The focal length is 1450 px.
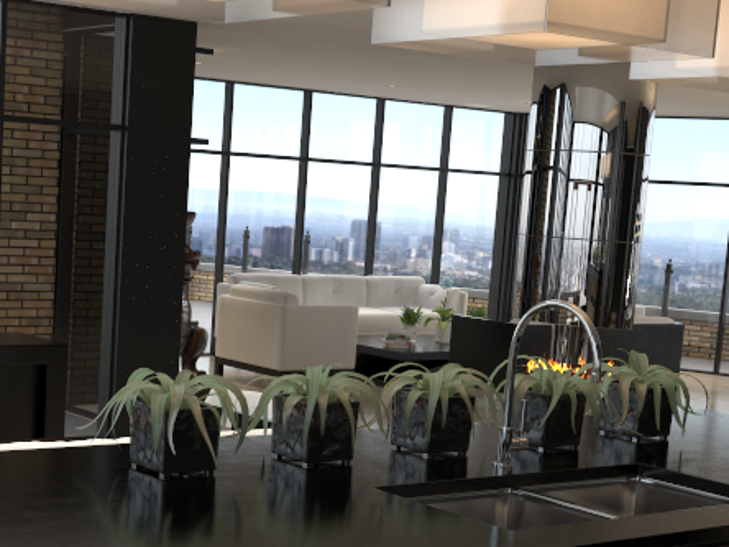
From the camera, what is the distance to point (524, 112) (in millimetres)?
17059

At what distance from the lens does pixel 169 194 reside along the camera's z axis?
31.1 ft

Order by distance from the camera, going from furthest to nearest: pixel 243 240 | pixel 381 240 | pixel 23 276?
pixel 381 240, pixel 243 240, pixel 23 276

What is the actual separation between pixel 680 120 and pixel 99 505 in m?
14.3

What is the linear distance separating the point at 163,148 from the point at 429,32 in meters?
6.29

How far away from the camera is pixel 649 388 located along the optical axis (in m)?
4.08

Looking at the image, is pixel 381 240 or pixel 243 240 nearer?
pixel 243 240

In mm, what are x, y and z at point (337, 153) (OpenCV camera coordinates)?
(-299, -1255, 15549)

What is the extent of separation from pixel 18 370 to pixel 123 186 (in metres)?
1.59

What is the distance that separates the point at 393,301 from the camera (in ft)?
51.6

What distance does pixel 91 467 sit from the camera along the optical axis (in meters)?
3.12

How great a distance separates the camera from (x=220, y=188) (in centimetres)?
1463

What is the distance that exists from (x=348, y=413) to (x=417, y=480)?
0.72ft

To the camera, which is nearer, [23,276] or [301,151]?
[23,276]

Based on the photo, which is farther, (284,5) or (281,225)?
(281,225)

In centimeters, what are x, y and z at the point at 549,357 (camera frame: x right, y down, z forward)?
(130, 60, 1041)

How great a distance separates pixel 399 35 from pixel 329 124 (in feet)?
39.8

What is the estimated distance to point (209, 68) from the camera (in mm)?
13152

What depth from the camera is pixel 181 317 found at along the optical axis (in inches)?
378

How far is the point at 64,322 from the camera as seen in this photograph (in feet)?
30.0

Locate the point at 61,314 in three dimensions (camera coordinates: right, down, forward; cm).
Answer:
(-193, 26, 914)

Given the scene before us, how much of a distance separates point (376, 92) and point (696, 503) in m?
11.8

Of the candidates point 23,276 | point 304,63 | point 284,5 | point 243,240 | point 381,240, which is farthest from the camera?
point 381,240
